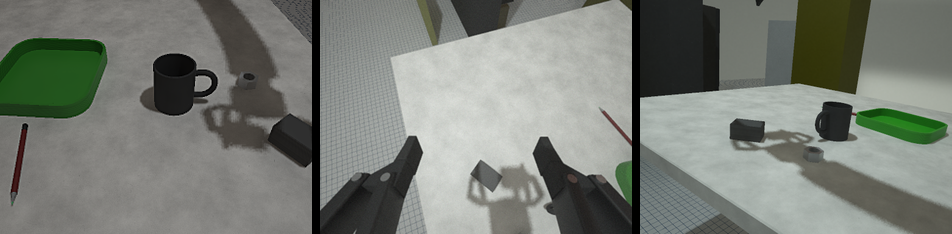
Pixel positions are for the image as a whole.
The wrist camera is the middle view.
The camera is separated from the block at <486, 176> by 12.4 inches.
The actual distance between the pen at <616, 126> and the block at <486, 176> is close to 15.6 inches.
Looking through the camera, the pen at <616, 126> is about 15.4 inches away.
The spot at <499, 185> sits 13.4 inches from the camera.
